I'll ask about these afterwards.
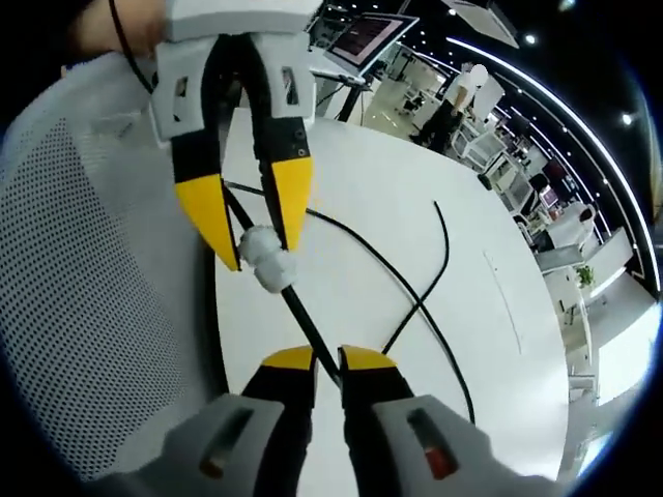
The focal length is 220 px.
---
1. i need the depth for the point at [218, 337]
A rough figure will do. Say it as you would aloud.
one hundred ninety-eight millimetres
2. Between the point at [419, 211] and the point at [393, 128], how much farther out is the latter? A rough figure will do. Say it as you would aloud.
two thousand four hundred seventy millimetres
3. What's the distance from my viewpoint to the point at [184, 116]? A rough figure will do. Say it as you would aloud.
sixty-six millimetres
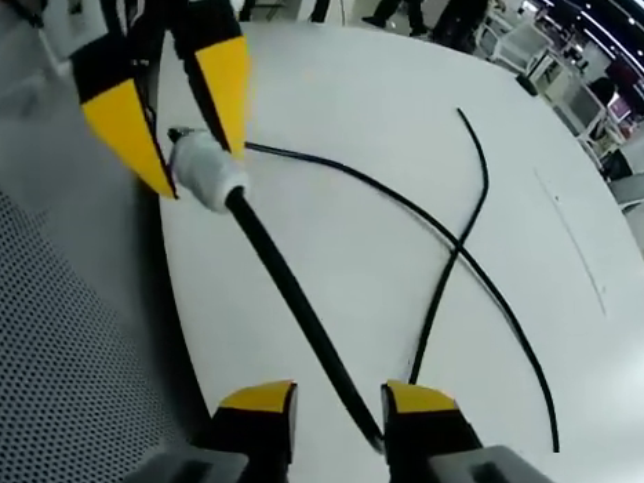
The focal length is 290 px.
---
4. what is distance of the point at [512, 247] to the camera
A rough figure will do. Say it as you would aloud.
three hundred four millimetres
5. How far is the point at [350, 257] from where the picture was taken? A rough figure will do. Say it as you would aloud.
two hundred forty-five millimetres
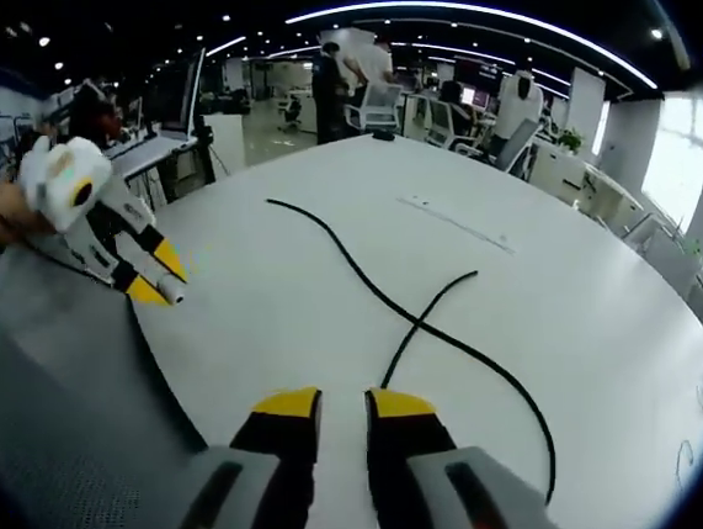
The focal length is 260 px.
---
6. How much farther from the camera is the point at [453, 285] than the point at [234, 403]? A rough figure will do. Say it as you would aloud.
one hundred fifty-two millimetres
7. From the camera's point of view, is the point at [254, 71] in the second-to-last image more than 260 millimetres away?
yes
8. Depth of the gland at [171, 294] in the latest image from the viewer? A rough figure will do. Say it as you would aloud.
two hundred one millimetres
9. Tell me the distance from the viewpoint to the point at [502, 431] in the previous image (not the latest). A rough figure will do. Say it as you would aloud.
one hundred ninety-one millimetres
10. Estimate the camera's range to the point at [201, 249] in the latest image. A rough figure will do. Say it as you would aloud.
four hundred thirty millimetres
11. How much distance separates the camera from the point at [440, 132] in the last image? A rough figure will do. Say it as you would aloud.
two thousand forty-two millimetres
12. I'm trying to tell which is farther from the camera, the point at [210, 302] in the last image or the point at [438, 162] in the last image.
the point at [438, 162] in the last image
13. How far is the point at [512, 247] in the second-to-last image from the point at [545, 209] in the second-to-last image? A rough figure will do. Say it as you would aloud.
one hundred sixty-one millimetres
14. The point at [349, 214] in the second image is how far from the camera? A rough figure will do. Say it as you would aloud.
two hundred sixty-six millimetres
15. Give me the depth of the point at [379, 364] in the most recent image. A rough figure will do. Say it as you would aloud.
two hundred eighty-three millimetres
